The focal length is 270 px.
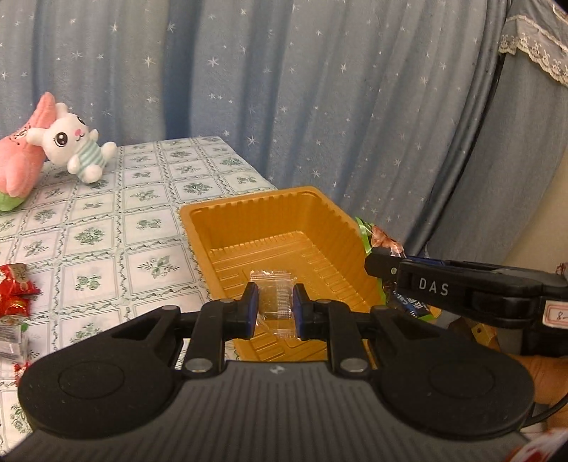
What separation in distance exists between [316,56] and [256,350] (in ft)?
2.588

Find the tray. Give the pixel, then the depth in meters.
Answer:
(269, 214), 0.396 meters

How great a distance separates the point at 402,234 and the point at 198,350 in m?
1.296

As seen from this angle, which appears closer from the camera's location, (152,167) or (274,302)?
(274,302)

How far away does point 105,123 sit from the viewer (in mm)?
645

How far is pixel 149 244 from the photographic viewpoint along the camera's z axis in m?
0.353

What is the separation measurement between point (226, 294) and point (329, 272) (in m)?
0.149

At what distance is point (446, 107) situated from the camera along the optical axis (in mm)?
848

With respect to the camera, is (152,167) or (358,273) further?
(152,167)

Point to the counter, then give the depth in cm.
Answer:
[142, 219], 39.1 cm

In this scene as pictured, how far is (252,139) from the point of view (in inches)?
33.85

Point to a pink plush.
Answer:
[25, 156]

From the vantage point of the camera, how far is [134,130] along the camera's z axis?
63.5 cm

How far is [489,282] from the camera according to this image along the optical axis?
8.8 centimetres

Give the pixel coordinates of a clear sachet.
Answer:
[273, 302]

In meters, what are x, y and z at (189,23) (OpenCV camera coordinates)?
(-0.250, -0.573, 0.565)

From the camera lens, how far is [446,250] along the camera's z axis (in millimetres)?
1015

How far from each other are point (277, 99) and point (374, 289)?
0.669 meters

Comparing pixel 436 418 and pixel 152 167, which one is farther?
pixel 152 167

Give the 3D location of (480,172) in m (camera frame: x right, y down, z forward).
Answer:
(0.813, -0.211, 0.817)

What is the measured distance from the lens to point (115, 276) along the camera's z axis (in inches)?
11.69
